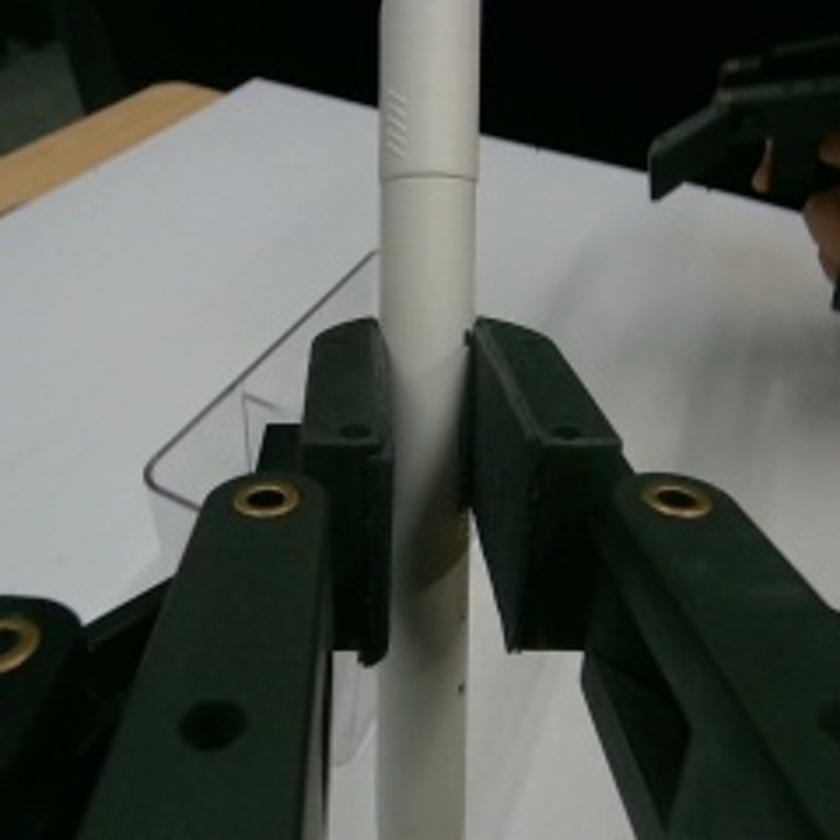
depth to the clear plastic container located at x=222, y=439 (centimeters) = 20.8
